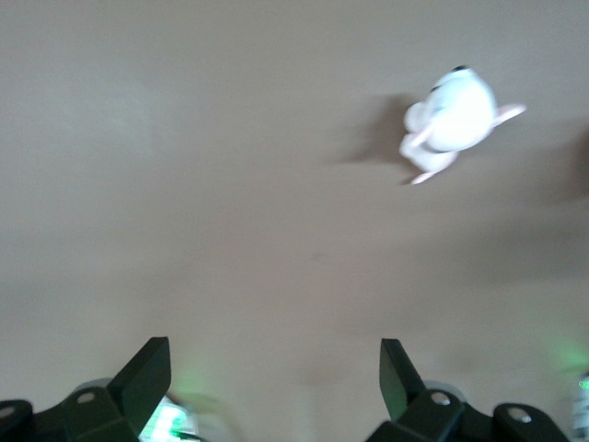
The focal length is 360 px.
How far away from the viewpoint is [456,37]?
0.606m

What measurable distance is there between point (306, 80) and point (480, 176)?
367 millimetres

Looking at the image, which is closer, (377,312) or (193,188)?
(193,188)

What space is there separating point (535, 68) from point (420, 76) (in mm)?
207

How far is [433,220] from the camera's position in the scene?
67.6 cm

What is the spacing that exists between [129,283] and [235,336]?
9.01 inches

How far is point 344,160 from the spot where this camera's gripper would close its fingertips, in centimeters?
52.0

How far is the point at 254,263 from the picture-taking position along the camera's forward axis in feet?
2.231

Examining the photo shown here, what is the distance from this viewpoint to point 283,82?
1.999 feet

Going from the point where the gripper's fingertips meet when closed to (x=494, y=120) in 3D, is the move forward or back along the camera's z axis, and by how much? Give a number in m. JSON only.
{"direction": "forward", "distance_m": 0.336}

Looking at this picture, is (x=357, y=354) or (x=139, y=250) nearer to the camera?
(x=139, y=250)

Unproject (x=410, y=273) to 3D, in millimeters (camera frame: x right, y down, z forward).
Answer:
(223, 96, 698)

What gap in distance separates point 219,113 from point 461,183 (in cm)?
45.9

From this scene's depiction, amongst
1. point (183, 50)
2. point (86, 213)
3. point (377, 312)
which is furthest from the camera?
point (377, 312)

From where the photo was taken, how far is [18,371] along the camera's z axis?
2.326ft

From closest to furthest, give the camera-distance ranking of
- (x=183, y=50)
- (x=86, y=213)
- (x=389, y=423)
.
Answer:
1. (x=389, y=423)
2. (x=183, y=50)
3. (x=86, y=213)

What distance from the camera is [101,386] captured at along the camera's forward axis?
0.387 feet

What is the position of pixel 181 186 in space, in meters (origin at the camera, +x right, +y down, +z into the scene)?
(-0.208, -0.069, 0.641)

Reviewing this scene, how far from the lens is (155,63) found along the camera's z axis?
593mm

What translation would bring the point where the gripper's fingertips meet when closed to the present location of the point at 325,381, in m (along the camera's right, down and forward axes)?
(0.069, 0.266, 0.581)

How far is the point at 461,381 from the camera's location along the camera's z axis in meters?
0.759

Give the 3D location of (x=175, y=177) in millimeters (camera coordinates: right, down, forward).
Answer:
(-218, -85, 637)

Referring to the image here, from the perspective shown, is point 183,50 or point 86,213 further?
point 86,213

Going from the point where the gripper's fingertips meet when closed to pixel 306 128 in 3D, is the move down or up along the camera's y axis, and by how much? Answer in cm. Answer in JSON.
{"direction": "up", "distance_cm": 23.2}

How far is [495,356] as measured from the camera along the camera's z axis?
75.0 centimetres

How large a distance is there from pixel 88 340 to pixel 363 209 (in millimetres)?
596

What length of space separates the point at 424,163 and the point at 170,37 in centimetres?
47.2
